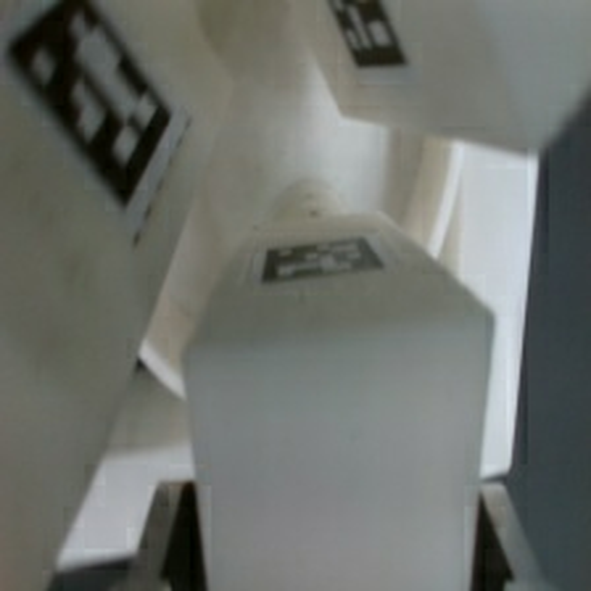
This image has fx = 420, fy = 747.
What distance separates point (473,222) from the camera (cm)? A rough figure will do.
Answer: The camera is 11 centimeters from point (473,222).
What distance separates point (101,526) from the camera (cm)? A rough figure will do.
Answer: The camera is 13 centimeters from point (101,526).
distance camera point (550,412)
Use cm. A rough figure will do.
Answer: Maybe 17 centimeters.
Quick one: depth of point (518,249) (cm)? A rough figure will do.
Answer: Approximately 12 centimeters.
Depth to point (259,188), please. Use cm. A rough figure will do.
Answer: 13 centimeters.
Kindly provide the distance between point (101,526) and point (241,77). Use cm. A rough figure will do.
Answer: About 9 centimeters, straight-line.
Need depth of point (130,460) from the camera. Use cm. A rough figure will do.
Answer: It's 13 centimeters away.
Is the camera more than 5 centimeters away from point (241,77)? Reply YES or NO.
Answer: YES
